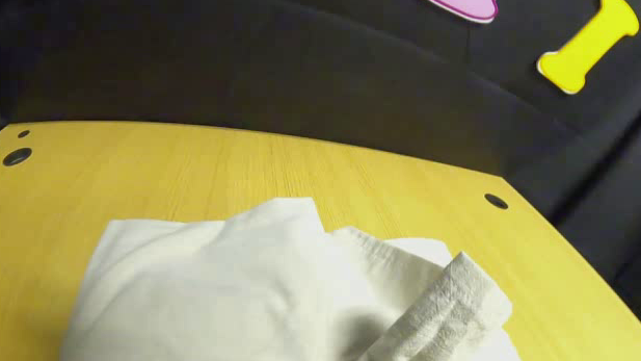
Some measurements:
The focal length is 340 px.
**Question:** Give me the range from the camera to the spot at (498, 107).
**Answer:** 514 millimetres

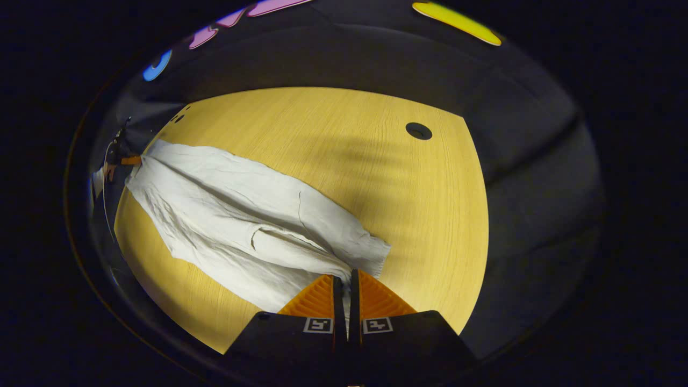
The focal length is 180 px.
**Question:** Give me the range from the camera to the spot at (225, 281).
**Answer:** 144 millimetres

